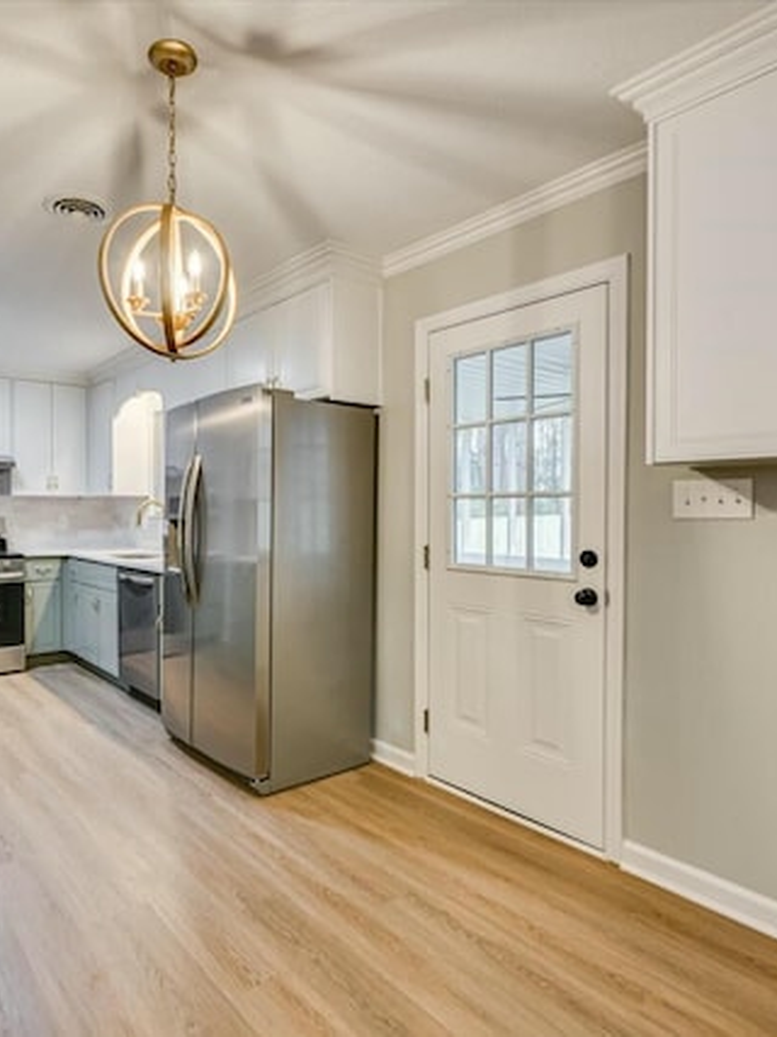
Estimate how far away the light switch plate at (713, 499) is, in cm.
204.3
